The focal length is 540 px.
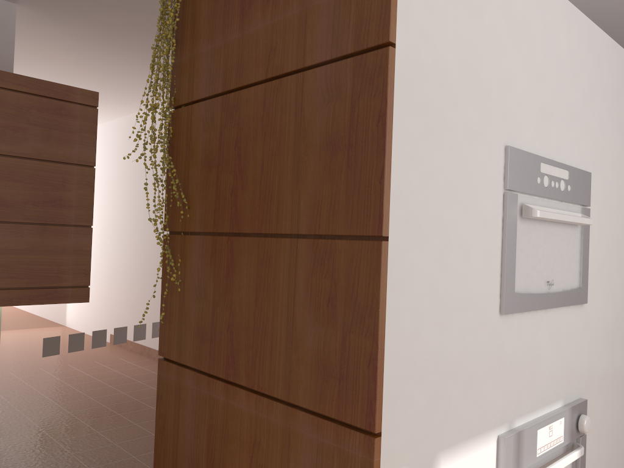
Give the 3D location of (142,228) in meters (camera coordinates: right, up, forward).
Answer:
(-1.74, 0.05, 5.53)

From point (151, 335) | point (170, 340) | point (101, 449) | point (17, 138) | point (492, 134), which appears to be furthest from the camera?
point (151, 335)

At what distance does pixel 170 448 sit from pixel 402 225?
1056 mm

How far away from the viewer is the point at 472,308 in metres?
1.35

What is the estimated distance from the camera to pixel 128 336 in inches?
223

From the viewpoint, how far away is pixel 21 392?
13.1ft

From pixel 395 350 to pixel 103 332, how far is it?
3788mm

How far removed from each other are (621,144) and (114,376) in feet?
13.4

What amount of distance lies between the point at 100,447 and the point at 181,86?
2.24 m

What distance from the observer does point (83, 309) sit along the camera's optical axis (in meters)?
6.55

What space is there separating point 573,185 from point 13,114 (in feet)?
8.66

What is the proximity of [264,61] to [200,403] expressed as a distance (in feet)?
3.17

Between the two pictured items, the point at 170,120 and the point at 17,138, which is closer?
the point at 170,120

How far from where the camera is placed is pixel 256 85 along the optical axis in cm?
146

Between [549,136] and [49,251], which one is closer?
[549,136]

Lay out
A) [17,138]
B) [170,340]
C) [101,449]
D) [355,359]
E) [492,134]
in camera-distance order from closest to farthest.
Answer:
[355,359]
[492,134]
[170,340]
[17,138]
[101,449]

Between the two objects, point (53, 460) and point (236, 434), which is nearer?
point (236, 434)

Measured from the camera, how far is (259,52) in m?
1.42

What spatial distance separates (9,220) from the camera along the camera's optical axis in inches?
109

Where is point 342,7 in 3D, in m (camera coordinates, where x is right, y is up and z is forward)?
(0.07, 0.51, 1.21)

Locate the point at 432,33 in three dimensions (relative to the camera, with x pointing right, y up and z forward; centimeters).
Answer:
(27, 45, 121)

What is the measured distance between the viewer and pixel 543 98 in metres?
1.62

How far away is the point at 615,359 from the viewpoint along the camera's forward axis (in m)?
2.11
